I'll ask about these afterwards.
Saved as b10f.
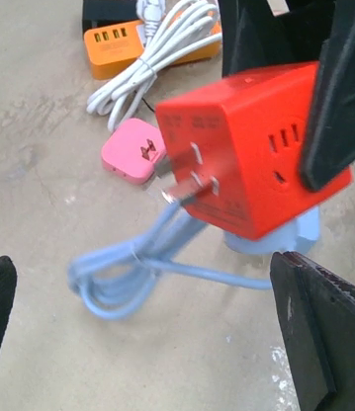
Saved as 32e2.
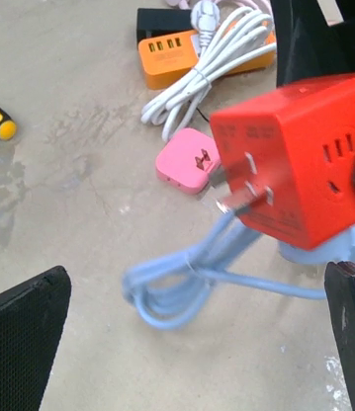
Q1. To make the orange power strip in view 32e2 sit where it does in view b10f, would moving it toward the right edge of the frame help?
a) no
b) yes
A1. a)

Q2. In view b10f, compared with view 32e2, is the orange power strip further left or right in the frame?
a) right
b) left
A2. b)

